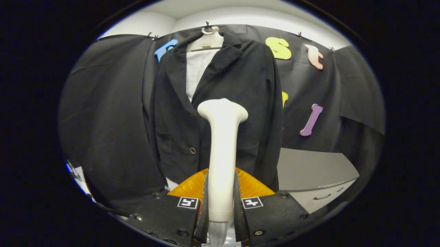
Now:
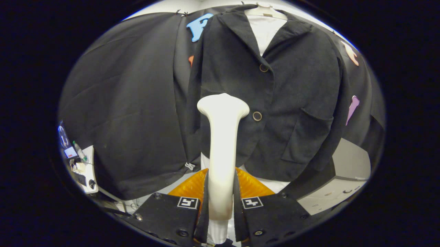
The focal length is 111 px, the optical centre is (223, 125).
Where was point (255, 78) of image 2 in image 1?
[186, 122]
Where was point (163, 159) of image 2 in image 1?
[143, 183]
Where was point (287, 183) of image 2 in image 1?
hidden
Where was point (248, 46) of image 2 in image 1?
[179, 95]
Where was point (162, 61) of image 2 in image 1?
[132, 92]
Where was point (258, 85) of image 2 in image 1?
[189, 127]
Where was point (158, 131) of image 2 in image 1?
[134, 157]
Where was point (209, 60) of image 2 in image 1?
[158, 106]
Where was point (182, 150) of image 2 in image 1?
[159, 175]
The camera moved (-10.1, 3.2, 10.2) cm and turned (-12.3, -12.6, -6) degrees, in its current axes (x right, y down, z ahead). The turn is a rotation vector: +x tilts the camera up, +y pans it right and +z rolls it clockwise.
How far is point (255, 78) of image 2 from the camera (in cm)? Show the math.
Match in image 1: (186, 122)
Lens distortion: too large to triangulate
Estimated depth ~ 21.2 cm
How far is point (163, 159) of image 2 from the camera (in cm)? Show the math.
Match in image 1: (143, 183)
Lens distortion: too large to triangulate
Estimated depth ~ 101.2 cm
